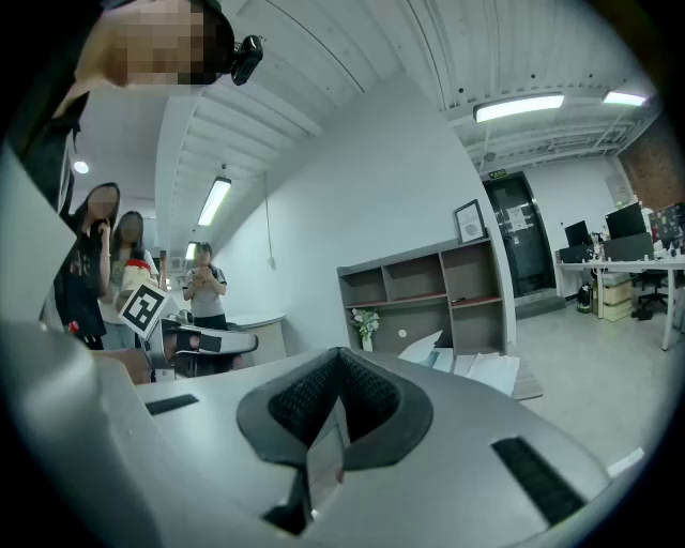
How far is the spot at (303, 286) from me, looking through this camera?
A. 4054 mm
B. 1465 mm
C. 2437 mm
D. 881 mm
B. 1465 mm
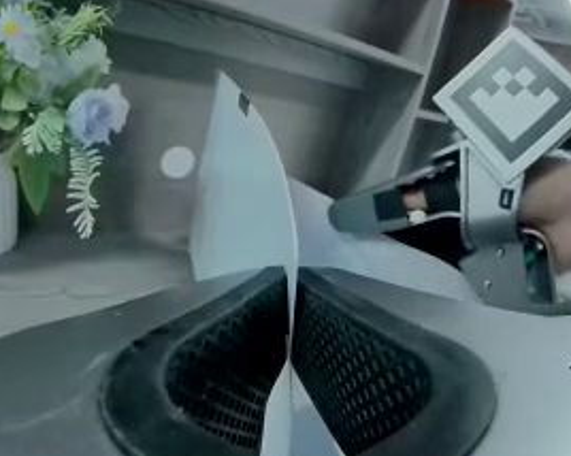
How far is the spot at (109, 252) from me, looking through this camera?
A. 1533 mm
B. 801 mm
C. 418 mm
C. 418 mm
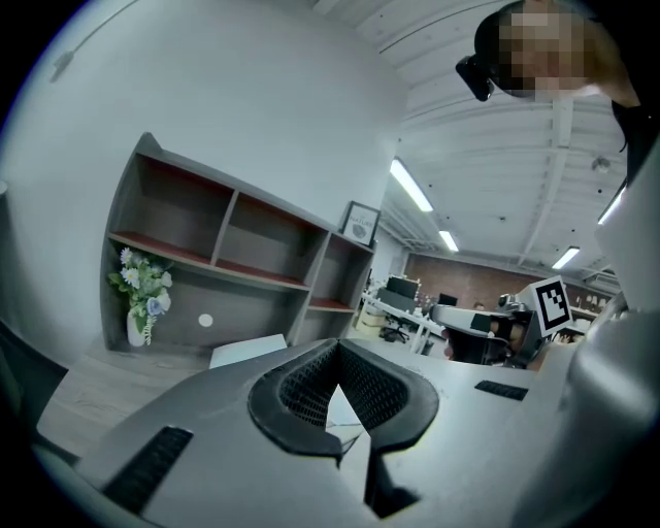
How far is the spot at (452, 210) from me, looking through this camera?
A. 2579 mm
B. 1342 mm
A. 2579 mm
